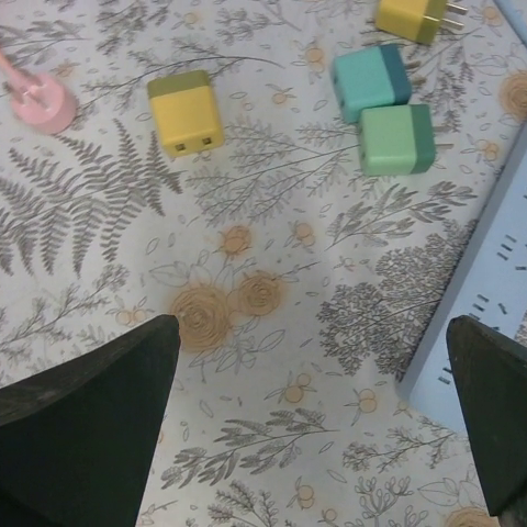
To move the teal plug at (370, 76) onto the spot of the yellow plug cube at (182, 101) by the shortest path, which way does it go in the image, right or left?
Answer:
Left
After spinning the image a full circle, would the teal plug lie left or right of centre?
Answer:
Right
